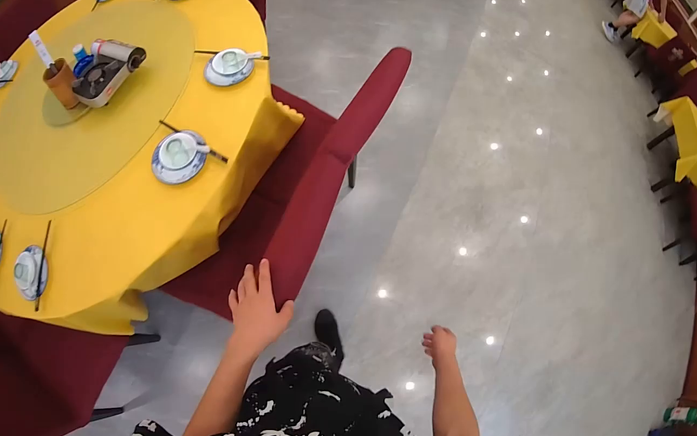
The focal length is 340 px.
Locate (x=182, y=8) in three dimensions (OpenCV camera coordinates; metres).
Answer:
(-0.675, -0.837, 1.029)

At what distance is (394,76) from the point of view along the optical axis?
30.39 inches

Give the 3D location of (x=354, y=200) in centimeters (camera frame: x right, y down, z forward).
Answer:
(2.9, -8.5, 165.4)

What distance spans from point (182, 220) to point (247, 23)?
73.0 cm

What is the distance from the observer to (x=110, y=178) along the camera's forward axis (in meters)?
0.796

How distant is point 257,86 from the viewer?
92.1 centimetres

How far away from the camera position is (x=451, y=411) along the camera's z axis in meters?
0.484

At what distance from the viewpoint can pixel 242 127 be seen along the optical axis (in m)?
0.867

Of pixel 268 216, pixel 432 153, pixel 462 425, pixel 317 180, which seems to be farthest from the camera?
pixel 432 153

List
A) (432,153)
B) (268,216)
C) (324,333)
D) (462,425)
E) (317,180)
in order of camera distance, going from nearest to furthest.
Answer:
(462,425) → (317,180) → (268,216) → (324,333) → (432,153)

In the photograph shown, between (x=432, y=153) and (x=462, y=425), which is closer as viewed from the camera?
(x=462, y=425)

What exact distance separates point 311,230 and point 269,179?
59.5 cm

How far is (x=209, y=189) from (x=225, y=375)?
0.512 m

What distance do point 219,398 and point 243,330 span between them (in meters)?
0.114

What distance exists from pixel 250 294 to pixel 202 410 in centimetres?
21.5

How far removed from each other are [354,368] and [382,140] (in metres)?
1.193

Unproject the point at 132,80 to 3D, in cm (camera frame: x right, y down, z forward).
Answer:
(-70.4, -43.7, 85.1)

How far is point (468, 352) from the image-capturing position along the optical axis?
1556mm

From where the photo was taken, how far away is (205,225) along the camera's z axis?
0.793 m

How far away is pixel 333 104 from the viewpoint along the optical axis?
1.989 m

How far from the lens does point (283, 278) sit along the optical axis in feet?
1.871

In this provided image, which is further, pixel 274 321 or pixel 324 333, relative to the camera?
pixel 324 333
